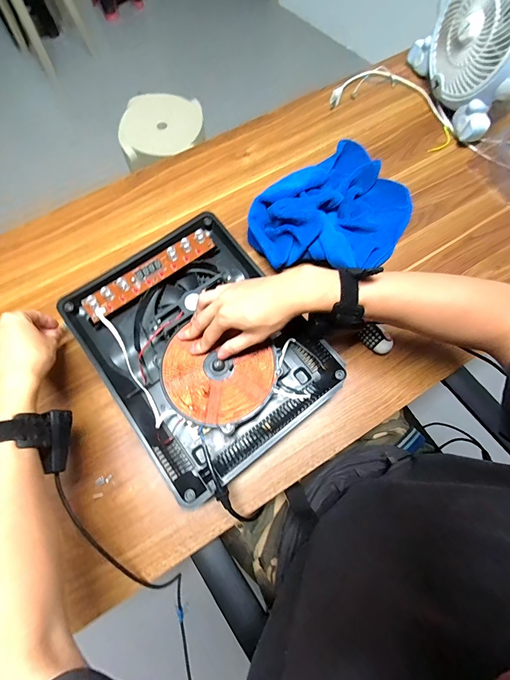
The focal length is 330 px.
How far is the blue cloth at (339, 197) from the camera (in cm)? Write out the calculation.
Edge pixels: (249, 210), (413, 210)
Actual size: about 27.3 cm
Size in pixels = 413 - 249 = 164 px
Depth = focal length * actual size / size in pixels = 330 * 27.3 / 164 = 54.9 cm
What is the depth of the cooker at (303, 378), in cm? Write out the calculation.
Edge pixels: (144, 249), (270, 448)
Actual size: about 34.2 cm
Size in pixels = sqrt((270 - 144)^2 + (448 - 249)^2) = 236 px
Depth = focal length * actual size / size in pixels = 330 * 34.2 / 236 = 47.8 cm
